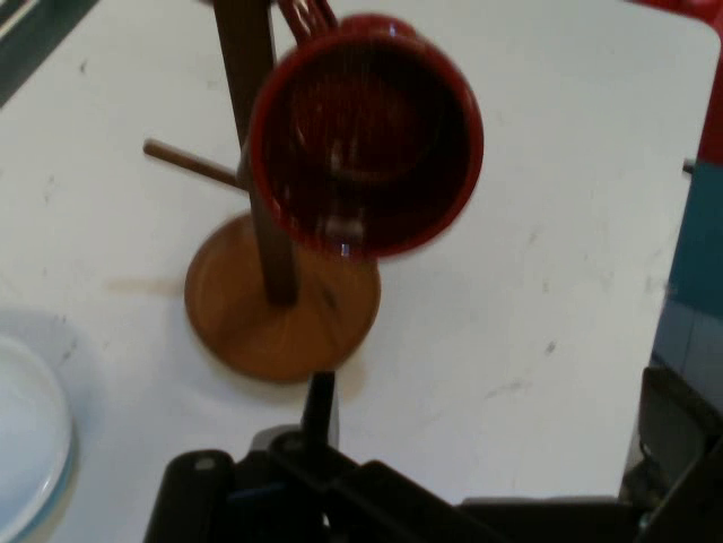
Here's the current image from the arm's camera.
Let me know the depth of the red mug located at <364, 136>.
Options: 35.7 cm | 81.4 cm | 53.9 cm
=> 35.7 cm
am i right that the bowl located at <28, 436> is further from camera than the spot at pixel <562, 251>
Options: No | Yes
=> No
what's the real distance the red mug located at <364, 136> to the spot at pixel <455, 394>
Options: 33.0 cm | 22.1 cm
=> 22.1 cm
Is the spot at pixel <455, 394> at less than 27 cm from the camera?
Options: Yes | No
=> No
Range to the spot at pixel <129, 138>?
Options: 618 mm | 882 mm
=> 618 mm
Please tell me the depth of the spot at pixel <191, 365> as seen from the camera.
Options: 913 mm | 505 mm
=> 505 mm
